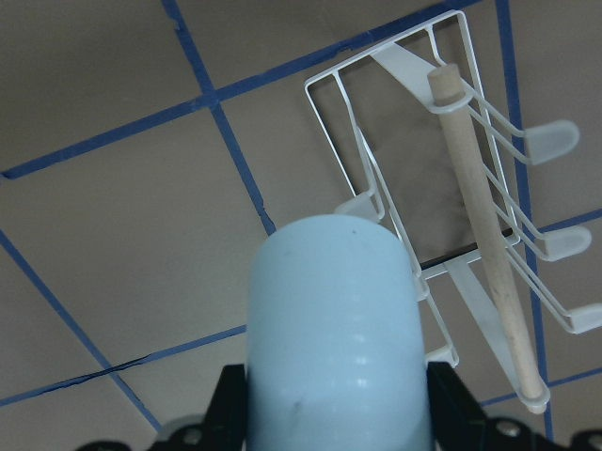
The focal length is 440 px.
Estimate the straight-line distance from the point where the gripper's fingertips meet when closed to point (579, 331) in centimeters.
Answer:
21.2

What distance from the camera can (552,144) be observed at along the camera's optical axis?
22.4cm

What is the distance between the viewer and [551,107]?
14.80 inches

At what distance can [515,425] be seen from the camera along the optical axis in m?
0.107

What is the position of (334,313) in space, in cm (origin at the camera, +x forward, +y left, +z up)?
(13.7, -1.0, -2.8)

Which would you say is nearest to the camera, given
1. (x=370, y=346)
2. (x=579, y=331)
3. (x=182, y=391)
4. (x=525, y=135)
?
(x=370, y=346)

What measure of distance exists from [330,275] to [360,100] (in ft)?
0.831

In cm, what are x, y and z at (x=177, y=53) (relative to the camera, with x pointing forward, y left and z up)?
(34.1, 9.8, 13.5)

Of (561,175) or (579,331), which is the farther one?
(561,175)

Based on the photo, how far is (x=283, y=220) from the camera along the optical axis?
1.367ft

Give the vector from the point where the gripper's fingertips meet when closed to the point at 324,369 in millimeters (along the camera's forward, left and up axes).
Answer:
(-32, 6, 15)

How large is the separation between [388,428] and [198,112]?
1.001 feet

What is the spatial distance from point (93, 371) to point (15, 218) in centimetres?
20.1

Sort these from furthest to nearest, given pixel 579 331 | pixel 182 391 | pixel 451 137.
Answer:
pixel 182 391 > pixel 579 331 > pixel 451 137

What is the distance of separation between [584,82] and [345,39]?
207mm

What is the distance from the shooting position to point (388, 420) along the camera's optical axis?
4.91 inches

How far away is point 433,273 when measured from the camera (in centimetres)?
44.7

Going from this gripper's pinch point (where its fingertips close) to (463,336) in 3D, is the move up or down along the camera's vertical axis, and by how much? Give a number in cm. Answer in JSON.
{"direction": "down", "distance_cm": 6.9}

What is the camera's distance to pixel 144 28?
0.331 m

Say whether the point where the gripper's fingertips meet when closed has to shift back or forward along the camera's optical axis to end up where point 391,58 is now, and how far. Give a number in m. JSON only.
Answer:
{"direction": "forward", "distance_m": 0.136}

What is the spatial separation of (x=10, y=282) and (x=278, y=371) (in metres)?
0.415

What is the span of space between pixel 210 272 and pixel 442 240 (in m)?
0.234

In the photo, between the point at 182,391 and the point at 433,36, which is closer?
the point at 433,36

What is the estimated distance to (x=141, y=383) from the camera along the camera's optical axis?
51.2cm

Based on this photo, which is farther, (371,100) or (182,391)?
(182,391)

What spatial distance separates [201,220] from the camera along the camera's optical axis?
412mm

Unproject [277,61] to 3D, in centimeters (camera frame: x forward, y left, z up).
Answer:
(34.8, 2.0, 13.1)
